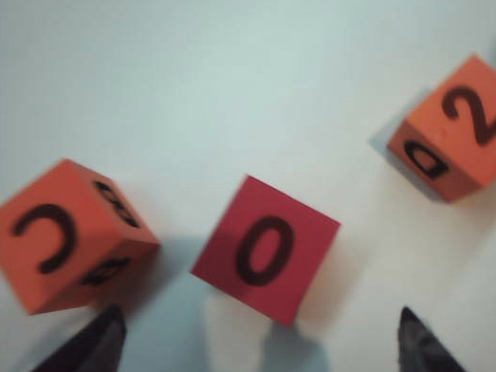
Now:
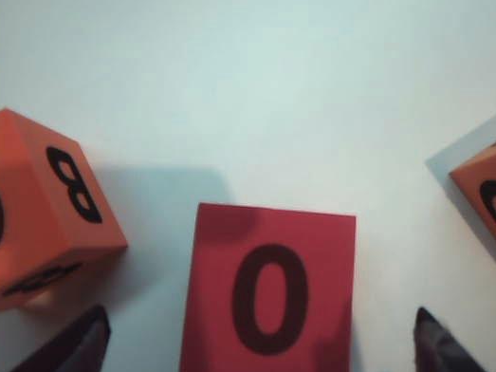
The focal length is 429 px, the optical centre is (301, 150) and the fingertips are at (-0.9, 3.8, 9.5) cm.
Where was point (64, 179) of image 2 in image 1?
[110, 200]
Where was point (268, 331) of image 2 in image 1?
[258, 270]
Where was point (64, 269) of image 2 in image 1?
[118, 264]
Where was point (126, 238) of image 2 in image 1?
[158, 239]
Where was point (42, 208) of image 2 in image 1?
[100, 216]
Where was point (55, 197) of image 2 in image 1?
[107, 210]
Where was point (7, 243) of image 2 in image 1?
[80, 243]
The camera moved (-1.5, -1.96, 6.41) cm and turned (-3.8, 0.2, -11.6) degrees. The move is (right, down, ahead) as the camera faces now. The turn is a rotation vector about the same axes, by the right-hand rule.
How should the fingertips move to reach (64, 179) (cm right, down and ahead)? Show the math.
In image 1: (110, 200)
Lens distortion: small
Without the rotation = (110, 200) rotated by (3.8, -0.2, 11.6) degrees = (105, 132)
Shift in y = 132 − 179 = -47 px
Pixels from centre = 132 − 150 = -18 px
Depth = (focal length × move down − pixels from centre × move ahead) / shift = (429 × (-1.96) − (-18) × 6.41) / (-47) = (-840.84 − (-115.38)) / (-47) = -725.46 / (-47) = 15.4 cm
Right of the camera = (x − centre x) × depth / focal length = (64 − 301) × 15.4 / 429 = -8.5 cm
Down from the camera = (y − centre y) × depth / focal length = (179 − 150) × 15.4 / 429 = 1.0 cm
From the fingertips = (right, down, depth) − fingertips = (-8.5, 1.0, 15.4) − (-0.9, 3.8, 9.5) = (-7.6, -2.8, 5.9) cm
Between the fingers? no
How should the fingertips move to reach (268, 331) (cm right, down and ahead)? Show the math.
In image 1: (258, 270)
Lens distortion: small
Without the rotation = (258, 270) rotated by (3.8, -0.2, 11.6) degrees = (237, 229)
Shift in y = 229 − 331 = -102 px
Pixels from centre = 229 − 150 = 79 px
Depth = (focal length × move down − pixels from centre × move ahead) / shift = (429 × (-1.96) − 79 × 6.41) / (-102) = (-840.84 − 506.39) / (-102) = -1347.23 / (-102) = 13.2 cm
Right of the camera = (x − centre x) × depth / focal length = (268 − 301) × 13.2 / 429 = -1.0 cm
Down from the camera = (y − centre y) × depth / focal length = (331 − 150) × 13.2 / 429 = 5.6 cm
From the fingertips = (right, down, depth) − fingertips = (-1.0, 5.6, 13.2) − (-0.9, 3.8, 9.5) = (-0.1, 1.8, 3.7) cm
Between the fingers? no
